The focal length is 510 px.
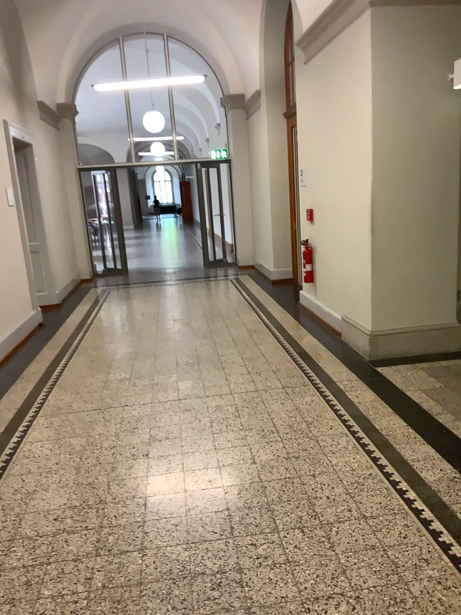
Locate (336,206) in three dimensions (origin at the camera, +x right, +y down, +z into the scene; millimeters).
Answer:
(1014, -959, 4945)

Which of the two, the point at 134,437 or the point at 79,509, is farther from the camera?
the point at 134,437

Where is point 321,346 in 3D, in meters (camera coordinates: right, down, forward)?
(0.85, 0.38, 4.82)

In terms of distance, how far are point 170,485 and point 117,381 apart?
1686 mm

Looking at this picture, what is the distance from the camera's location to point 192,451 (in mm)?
3031

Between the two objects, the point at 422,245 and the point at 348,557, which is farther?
the point at 422,245

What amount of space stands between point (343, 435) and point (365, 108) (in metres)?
2.63

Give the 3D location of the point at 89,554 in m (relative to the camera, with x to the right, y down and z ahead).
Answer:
(-0.62, 1.08, 2.21)

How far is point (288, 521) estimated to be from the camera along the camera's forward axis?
2.33 metres

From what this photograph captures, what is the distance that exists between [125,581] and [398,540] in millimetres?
1143

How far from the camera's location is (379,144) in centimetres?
407

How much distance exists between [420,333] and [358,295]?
2.06 ft

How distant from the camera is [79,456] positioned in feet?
10.0

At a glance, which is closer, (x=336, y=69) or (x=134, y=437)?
(x=134, y=437)

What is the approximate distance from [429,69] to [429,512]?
3.33m

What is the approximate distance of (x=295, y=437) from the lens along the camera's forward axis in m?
3.11

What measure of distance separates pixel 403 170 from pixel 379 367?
162cm

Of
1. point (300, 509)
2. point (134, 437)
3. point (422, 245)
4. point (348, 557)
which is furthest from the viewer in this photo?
point (422, 245)

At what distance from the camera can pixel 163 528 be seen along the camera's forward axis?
7.72 feet

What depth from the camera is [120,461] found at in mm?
2973

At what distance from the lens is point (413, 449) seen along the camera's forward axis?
9.44 ft

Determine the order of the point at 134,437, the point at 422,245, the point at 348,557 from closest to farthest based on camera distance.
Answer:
1. the point at 348,557
2. the point at 134,437
3. the point at 422,245

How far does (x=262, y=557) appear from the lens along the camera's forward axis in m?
2.13
